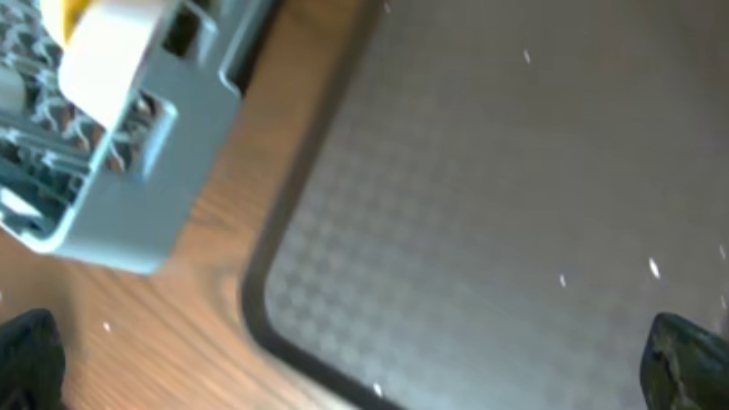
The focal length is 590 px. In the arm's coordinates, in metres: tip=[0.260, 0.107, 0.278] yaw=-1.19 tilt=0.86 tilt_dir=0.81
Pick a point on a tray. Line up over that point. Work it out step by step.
Tray: at (550, 187)
Spot straight below the gripper: (559, 353)
Offset right in the image ≈ 0.004 m
Offset up in the image ≈ 0.097 m
Image right, in the arm's axes = (cos(yaw), sin(yaw)) = (cos(-1.19), sin(-1.19)) = (0.372, -0.928)
Image up, in the arm's axes = (-sin(yaw), cos(yaw)) = (0.928, 0.372)
Move = offset right × image right + offset up × image up = 0.004 × (0.372, -0.928) + 0.097 × (0.928, 0.372) = (0.092, 0.032) m
New position = tip + move = (0.260, 0.107) + (0.092, 0.032) = (0.352, 0.139) m
Distance to move = √(0.092² + 0.032²) = 0.097 m
Already lined up (within 0.02 m)? 0.097 ≥ 0.02, so no
